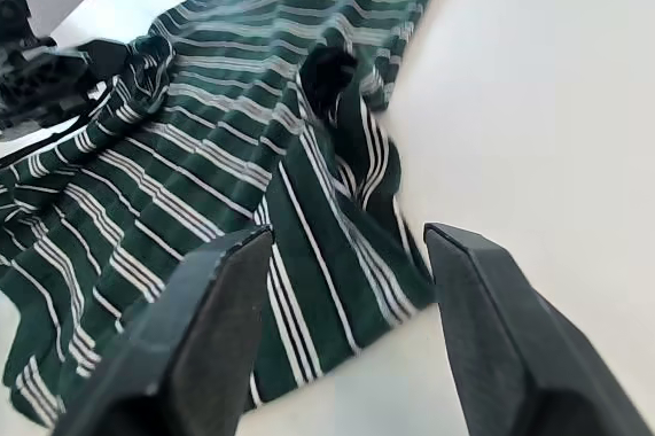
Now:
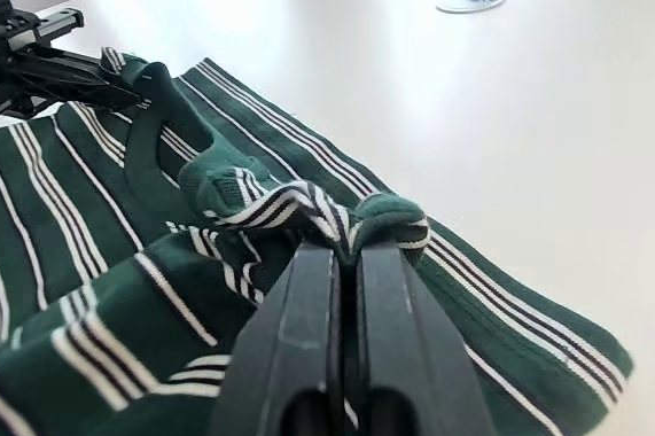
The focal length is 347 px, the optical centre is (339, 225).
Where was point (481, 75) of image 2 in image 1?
out of view
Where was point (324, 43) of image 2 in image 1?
out of view
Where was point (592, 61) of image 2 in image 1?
out of view
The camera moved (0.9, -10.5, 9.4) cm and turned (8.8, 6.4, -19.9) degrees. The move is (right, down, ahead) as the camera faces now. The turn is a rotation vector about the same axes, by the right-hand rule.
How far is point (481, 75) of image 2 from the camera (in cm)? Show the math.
Match in image 1: out of view, so can't triangulate
Depth ≈ 23.9 cm
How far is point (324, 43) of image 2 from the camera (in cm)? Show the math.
Match in image 1: out of view, so can't triangulate
Depth ≈ 32.8 cm
